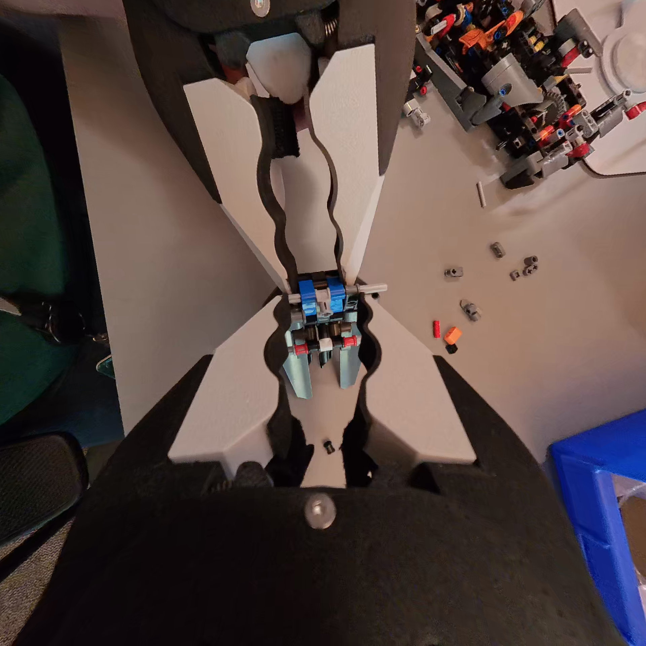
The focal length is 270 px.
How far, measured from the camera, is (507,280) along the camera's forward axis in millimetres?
261

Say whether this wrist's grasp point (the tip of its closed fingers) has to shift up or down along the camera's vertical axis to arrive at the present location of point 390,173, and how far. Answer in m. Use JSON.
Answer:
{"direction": "up", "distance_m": 0.120}

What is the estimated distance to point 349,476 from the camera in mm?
222

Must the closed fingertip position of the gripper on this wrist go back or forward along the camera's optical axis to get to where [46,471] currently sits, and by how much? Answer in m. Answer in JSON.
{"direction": "forward", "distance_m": 0.079}

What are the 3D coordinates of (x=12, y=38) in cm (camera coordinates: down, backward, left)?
(-25.5, -24.4, 27.9)

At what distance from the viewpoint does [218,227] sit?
0.215 metres

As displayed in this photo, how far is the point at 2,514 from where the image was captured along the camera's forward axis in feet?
0.724

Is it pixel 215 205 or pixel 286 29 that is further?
pixel 215 205

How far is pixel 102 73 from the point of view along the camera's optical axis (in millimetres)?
205

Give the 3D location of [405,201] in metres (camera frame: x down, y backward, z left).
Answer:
(-0.110, -0.246, -0.075)

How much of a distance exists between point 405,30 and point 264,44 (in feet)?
0.170

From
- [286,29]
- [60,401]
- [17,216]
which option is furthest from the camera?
[60,401]

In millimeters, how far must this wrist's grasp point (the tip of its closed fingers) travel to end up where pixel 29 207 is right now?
196

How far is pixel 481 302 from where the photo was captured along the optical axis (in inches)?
10.02

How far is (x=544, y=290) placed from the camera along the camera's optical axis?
267 millimetres

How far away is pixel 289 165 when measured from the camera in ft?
0.748

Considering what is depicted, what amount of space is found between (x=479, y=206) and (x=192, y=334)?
0.281 m

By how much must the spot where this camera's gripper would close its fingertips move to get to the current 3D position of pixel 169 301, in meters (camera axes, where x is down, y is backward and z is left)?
(-0.002, -0.054, 0.118)

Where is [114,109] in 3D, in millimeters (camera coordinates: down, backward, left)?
(-162, -205, 158)

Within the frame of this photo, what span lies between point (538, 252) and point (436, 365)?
10.47 inches

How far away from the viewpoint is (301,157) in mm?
230

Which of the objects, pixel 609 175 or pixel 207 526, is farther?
pixel 609 175

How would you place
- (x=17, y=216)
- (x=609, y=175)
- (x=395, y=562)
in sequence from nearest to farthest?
(x=395, y=562)
(x=17, y=216)
(x=609, y=175)

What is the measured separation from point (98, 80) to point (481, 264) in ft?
1.141

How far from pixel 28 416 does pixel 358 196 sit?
13.81 inches

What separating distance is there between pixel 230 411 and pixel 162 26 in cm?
12.5

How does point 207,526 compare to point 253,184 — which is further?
point 253,184
